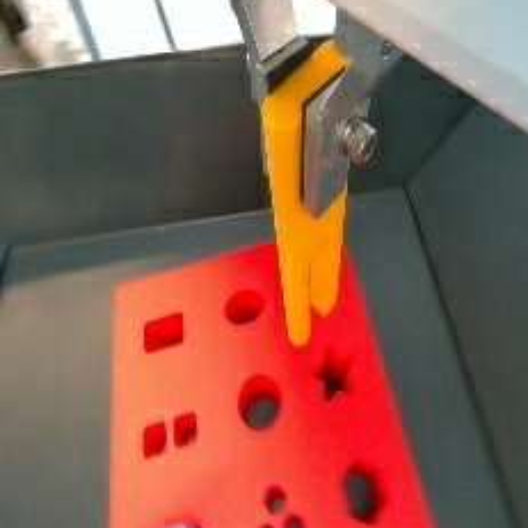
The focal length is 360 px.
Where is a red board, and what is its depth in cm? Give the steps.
Position in the image: (204, 360)
Edges: (113, 390), (389, 390)
Size in pixels = 389 - 113 = 276 px
Actual size ≈ 23.5 cm
Depth = focal length * actual size / size in pixels = 360 * 23.5 / 276 = 30.7 cm
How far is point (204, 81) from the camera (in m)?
0.362
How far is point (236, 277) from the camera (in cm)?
34.9
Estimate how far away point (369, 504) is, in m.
0.301
